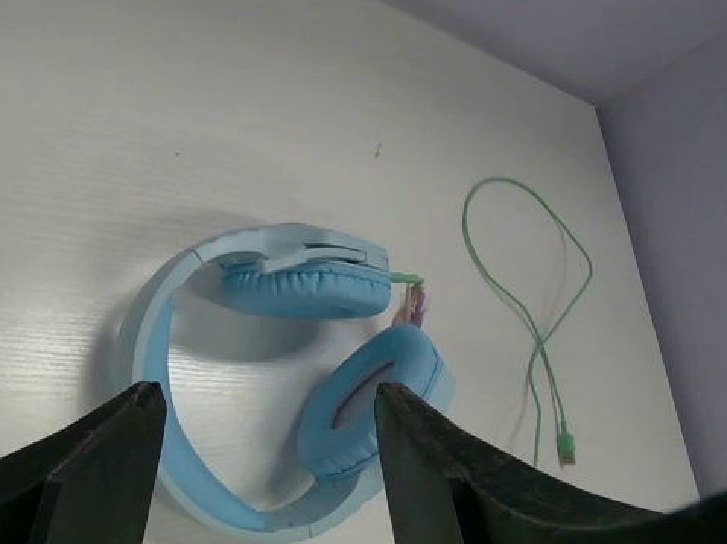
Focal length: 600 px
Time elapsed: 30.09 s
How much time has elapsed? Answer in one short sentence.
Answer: The elapsed time is 30.09 s.
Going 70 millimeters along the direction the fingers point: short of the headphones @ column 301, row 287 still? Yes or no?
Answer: Yes.
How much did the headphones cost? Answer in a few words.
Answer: Can't tell from the photo.
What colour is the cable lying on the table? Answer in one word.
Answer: Green
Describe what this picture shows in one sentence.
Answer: A pair of light blue headphones and a green cable lie on a white surface, with dark gripper fingers at the bottom edge.
